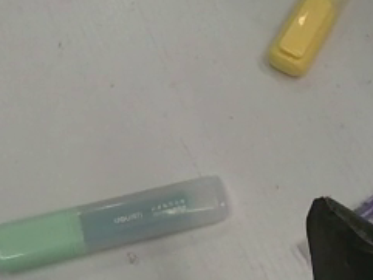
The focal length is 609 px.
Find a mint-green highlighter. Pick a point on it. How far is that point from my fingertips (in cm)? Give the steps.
Where the fingertips would meet: pixel (145, 212), depth ~ 14.9 cm
Mint-green highlighter: pixel (110, 220), depth ~ 30.0 cm
Forward = object depth - fingertip depth = 30.0 - 14.9 = 15.1 cm
Right of the fingertips ~ -2.3 cm
Down from the fingertips ~ 2.1 cm
Straight-line distance = sqrt(forward**2 + right**2 + down**2) = sqrt(15.1**2 + (-2.3)**2 + 2.1**2) = 15.4 cm
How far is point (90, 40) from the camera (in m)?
0.350
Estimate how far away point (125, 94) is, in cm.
33.7
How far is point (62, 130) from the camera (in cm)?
33.1
